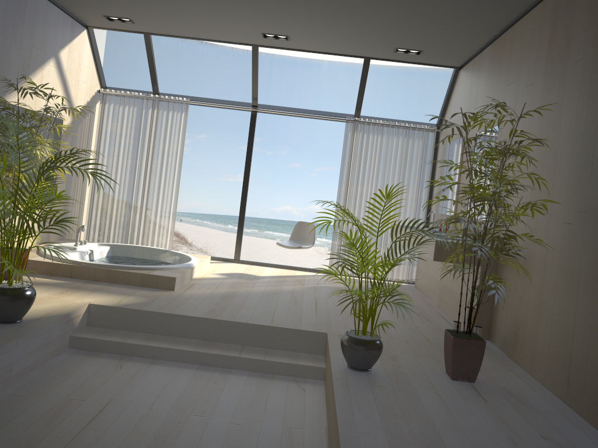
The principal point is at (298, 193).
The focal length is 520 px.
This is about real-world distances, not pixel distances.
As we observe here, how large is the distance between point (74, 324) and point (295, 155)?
13731mm

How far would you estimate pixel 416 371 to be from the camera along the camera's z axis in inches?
128

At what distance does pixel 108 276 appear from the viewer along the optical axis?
476cm

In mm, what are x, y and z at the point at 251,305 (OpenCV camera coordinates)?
(-412, 987, 4536)

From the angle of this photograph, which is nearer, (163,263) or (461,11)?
(461,11)

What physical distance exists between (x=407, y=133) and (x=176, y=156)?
121 inches

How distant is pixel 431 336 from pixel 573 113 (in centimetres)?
200

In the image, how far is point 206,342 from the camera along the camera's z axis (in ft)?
12.8

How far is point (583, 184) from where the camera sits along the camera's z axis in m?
3.07

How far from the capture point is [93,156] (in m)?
6.93

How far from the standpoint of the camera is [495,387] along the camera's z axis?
3.11 meters

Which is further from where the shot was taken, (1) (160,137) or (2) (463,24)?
(1) (160,137)

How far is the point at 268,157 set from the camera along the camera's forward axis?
17179mm

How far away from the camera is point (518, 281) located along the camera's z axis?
3.82 meters

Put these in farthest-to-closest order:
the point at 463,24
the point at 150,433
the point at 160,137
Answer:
the point at 160,137 > the point at 463,24 > the point at 150,433

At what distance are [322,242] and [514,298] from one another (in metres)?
13.3

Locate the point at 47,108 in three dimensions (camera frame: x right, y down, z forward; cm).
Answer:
(-209, -71, 430)

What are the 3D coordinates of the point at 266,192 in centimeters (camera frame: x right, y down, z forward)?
(-110, -3, 1717)

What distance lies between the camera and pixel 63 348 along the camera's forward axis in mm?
3607

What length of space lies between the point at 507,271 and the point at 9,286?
140 inches

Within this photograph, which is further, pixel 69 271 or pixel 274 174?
pixel 274 174

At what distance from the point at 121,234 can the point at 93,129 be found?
1.43m

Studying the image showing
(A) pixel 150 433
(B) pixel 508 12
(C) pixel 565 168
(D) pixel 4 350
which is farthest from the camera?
(B) pixel 508 12
